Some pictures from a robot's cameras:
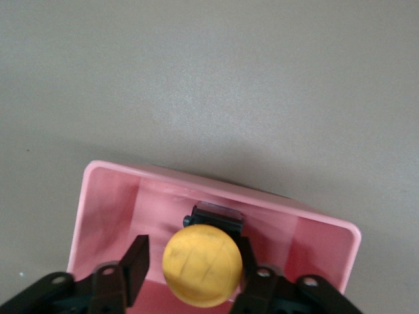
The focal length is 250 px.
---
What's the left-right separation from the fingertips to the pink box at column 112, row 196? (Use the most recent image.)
52 mm to the left
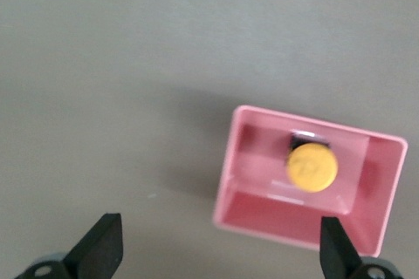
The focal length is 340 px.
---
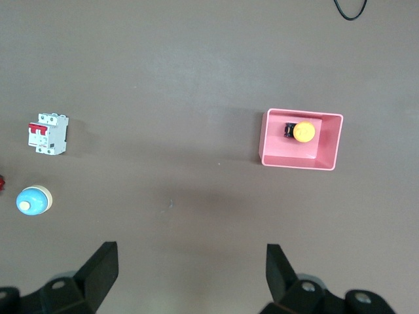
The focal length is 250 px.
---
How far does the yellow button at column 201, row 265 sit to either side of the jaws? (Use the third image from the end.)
6 mm to the right
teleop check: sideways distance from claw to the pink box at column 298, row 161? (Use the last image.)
196 mm to the right
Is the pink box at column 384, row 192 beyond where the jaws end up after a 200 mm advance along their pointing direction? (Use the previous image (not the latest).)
no
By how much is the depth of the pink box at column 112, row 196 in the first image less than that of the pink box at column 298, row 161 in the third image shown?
369 mm
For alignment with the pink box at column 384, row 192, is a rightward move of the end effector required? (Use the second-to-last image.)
yes
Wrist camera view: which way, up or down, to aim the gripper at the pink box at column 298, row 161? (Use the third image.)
up
